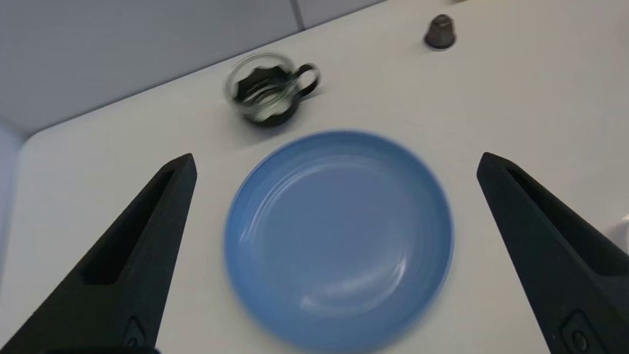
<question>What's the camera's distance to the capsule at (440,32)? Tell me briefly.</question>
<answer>Around 411 millimeters.</answer>
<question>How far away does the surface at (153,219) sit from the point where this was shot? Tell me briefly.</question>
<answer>Estimated at 88 millimeters.</answer>
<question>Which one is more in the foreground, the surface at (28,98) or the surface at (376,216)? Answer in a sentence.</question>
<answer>Pretty sure it's the surface at (376,216).</answer>
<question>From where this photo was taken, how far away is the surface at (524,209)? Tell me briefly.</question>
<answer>Estimated at 93 millimeters.</answer>
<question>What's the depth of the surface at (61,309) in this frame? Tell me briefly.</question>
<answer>Somewhere near 66 millimeters.</answer>
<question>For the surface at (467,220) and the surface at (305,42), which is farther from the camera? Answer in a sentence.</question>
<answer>It would be the surface at (305,42).</answer>
